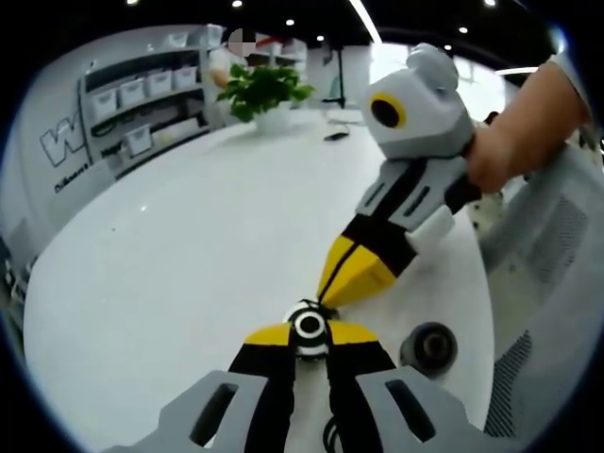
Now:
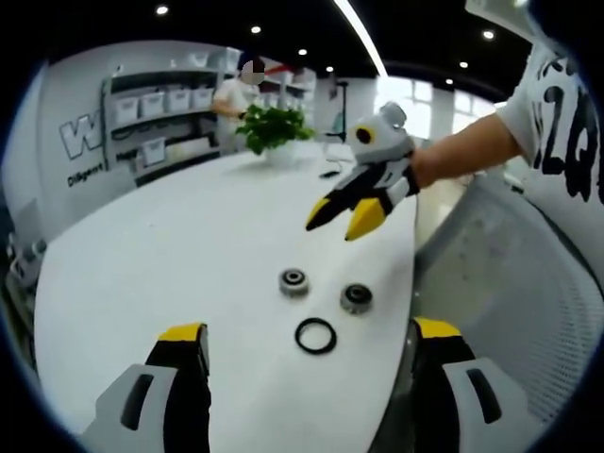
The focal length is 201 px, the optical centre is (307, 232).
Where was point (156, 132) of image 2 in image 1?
[140, 121]
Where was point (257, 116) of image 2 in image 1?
[242, 79]
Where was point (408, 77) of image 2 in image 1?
[404, 43]
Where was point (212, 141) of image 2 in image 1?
[201, 120]
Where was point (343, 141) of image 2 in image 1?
[343, 106]
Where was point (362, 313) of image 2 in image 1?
[438, 373]
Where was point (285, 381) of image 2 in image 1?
out of view
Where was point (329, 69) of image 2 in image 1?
[320, 38]
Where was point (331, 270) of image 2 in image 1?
hidden
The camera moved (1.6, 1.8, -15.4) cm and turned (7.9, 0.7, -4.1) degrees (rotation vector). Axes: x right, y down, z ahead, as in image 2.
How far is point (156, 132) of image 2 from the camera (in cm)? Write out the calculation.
In image 1: (140, 121)
Lens distortion: too large to triangulate
Depth by eye ≈ 179.0 cm
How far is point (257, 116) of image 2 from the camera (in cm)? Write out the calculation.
In image 1: (242, 79)
Lens distortion: too large to triangulate
Depth by eye ≈ 79.8 cm
